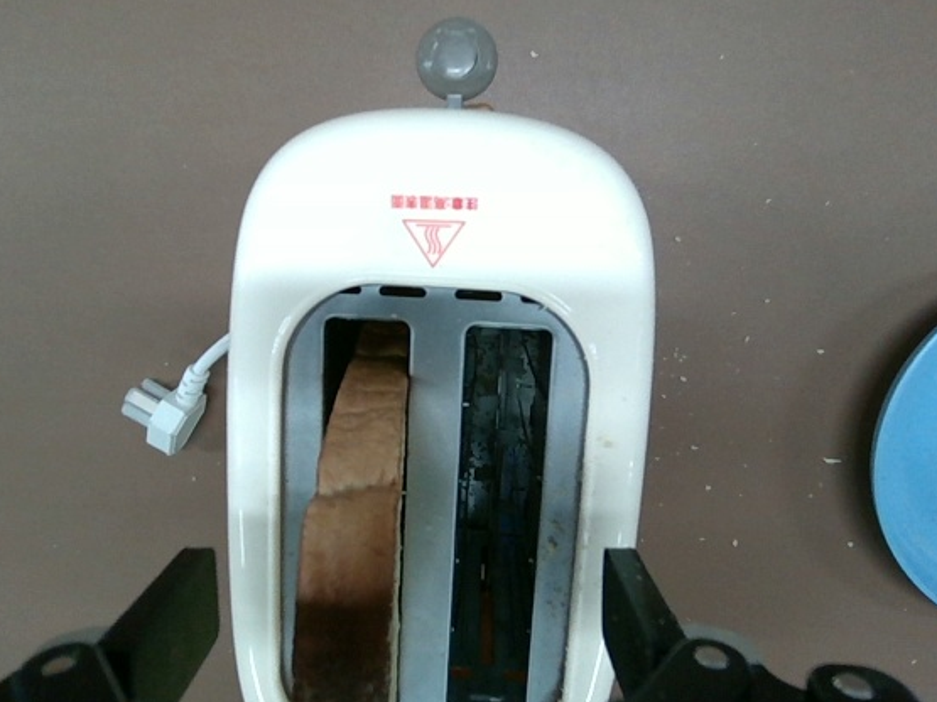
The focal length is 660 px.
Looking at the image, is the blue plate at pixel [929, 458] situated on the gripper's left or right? Right, that's it.
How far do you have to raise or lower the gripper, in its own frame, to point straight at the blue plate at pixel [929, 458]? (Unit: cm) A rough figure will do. Shift 3 cm down.
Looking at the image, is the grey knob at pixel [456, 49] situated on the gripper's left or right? Right, that's it.
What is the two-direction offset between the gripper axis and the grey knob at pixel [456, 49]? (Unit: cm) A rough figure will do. You'd move 1 cm right and 14 cm up.
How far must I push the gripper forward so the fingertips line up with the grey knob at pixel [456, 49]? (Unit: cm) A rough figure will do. Still 4 cm.
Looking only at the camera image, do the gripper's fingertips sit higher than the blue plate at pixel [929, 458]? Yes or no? No.
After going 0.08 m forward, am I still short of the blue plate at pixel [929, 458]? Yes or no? yes
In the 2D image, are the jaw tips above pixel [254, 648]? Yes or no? Yes.
